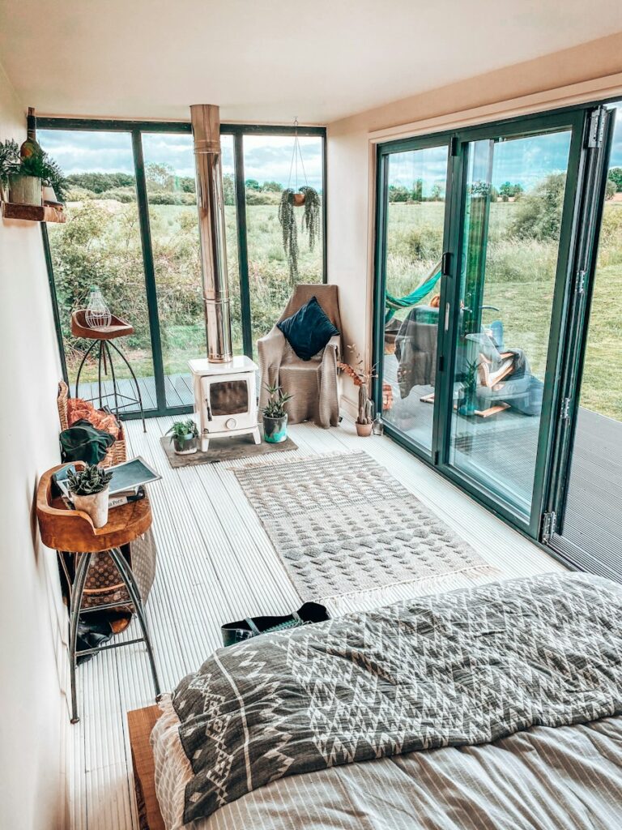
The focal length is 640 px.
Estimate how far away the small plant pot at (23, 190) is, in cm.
238.9
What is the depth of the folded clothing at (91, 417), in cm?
374.0
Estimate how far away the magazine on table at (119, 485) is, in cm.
227.9
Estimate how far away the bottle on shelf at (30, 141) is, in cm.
252.0
